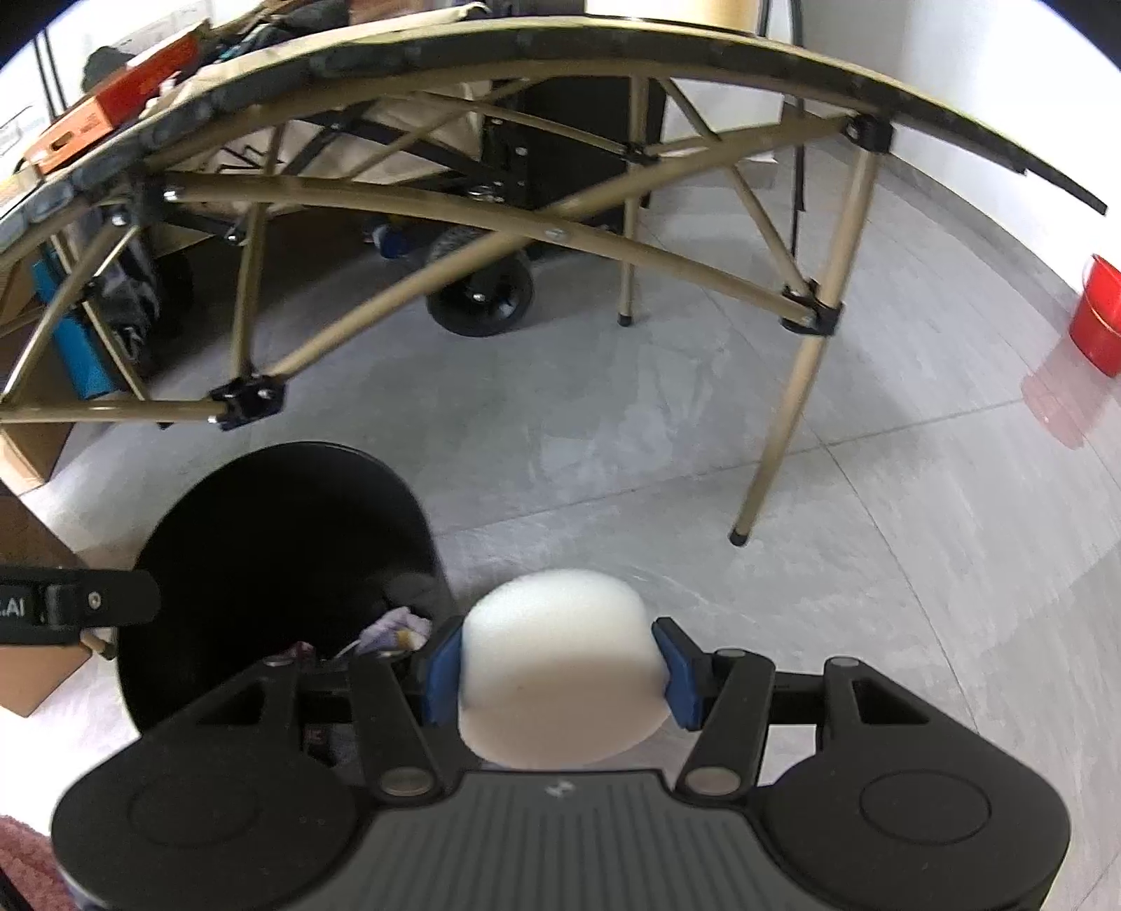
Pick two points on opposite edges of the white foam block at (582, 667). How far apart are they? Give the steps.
Real span ≈ 4.7 cm
Opposite edges: (460, 675), (664, 662)
Span in pixels = √((664 - 460)² + (675 - 662)²) = 204 px
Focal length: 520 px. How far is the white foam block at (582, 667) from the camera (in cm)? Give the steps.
Depth = focal length × real span / span in pixels = 520 × 4.7 / 204 = 12.0 cm
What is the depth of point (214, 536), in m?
0.311
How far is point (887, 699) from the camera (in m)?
0.073
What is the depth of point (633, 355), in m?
0.771
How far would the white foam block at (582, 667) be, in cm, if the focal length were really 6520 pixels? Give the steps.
Depth = focal length × real span / span in pixels = 6520 × 4.7 / 204 = 150.2 cm
